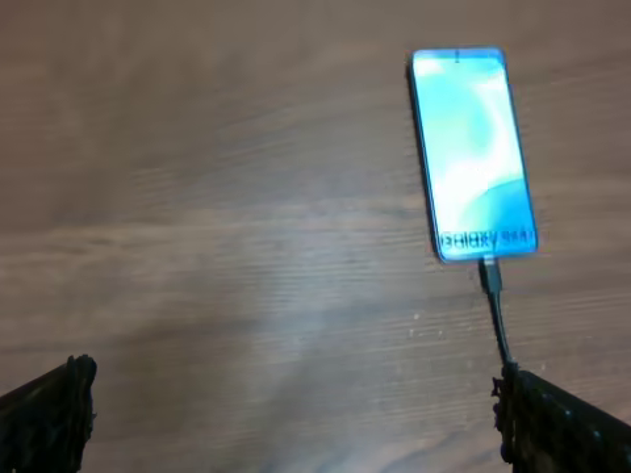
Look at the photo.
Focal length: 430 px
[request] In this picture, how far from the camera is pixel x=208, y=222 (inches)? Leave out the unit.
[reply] 11.1
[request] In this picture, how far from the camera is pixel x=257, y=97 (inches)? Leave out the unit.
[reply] 11.9
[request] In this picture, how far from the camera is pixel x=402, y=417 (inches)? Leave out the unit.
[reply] 10.9
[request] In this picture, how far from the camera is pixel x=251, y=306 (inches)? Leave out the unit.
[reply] 10.9
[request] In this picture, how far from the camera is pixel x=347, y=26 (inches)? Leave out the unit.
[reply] 12.6
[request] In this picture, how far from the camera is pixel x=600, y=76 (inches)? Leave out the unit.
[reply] 13.5
